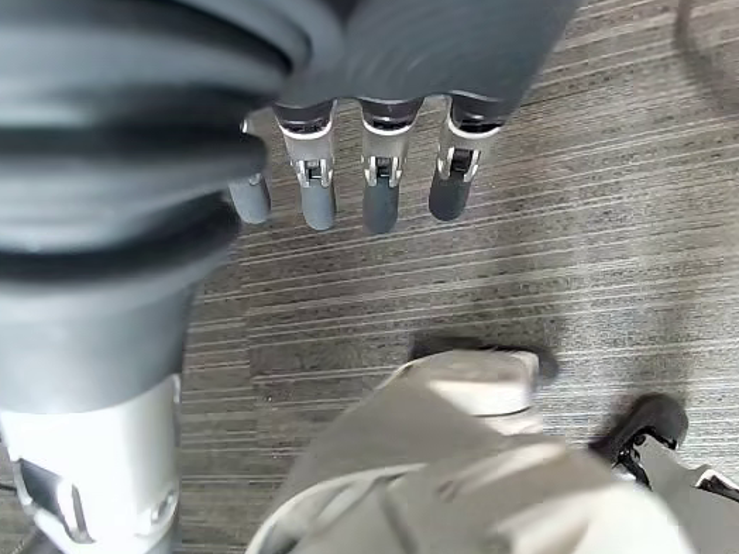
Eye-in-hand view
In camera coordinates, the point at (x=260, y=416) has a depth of 789 millimetres.
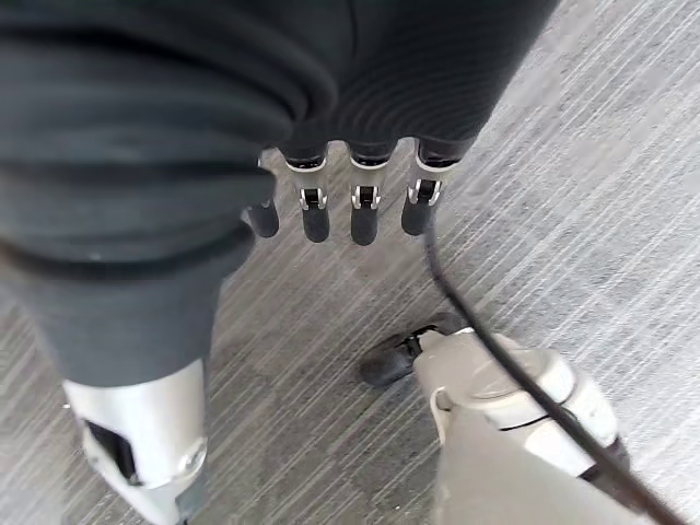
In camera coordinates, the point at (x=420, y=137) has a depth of 96 millimetres.
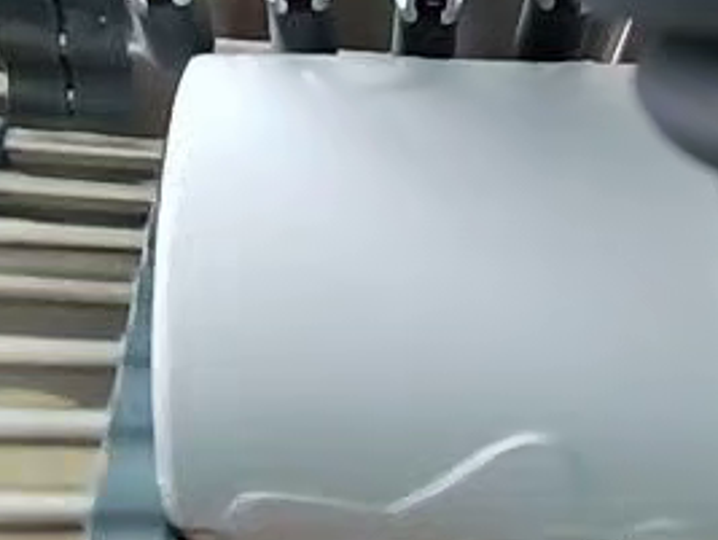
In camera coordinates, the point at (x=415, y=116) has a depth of 137 millimetres.
